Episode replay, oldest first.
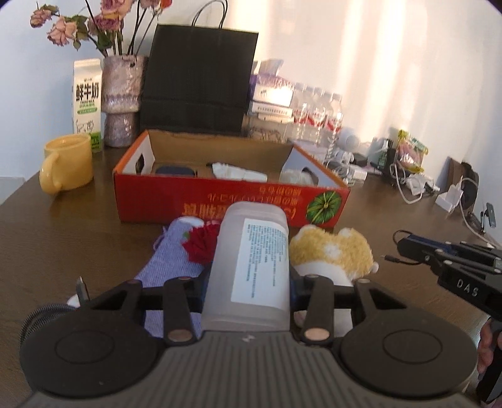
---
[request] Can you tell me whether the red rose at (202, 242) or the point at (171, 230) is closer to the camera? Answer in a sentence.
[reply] The red rose at (202, 242) is closest.
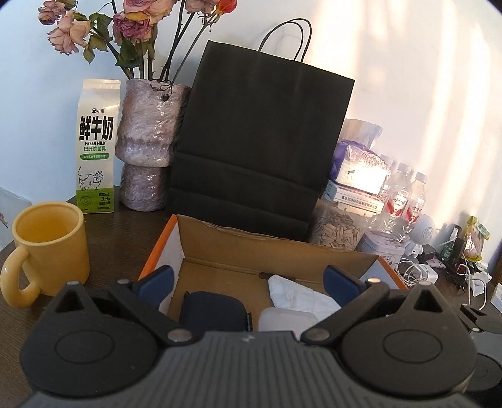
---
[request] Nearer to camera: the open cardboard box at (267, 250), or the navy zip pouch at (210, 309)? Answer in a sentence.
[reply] The navy zip pouch sits closer.
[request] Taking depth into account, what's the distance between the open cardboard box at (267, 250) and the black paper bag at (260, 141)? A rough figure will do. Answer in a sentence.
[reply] They're about 17 centimeters apart.
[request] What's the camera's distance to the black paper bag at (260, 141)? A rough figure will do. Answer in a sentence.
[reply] The camera is 37 centimeters from the black paper bag at (260, 141).
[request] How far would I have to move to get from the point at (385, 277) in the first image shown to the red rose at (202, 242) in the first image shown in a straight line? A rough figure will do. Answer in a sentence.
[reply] It's about 25 centimeters.
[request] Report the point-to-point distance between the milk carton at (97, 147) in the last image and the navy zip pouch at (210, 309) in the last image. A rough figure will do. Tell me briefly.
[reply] Around 30 centimeters, point to point.
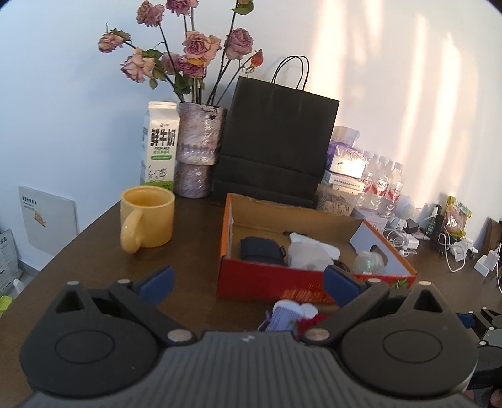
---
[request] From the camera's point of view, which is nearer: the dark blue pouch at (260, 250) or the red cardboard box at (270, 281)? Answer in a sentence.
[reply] The red cardboard box is closer to the camera.
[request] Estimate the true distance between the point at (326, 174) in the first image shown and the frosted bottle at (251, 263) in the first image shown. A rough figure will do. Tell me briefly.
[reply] 33 centimeters or so.
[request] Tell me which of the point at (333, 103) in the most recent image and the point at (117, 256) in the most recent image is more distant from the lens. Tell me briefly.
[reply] Probably the point at (333, 103) in the most recent image.
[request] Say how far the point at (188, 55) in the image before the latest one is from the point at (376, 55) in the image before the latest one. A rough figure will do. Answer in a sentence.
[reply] They're about 41 centimeters apart.
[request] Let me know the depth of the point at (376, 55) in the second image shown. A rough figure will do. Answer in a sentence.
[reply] It's about 38 centimeters away.
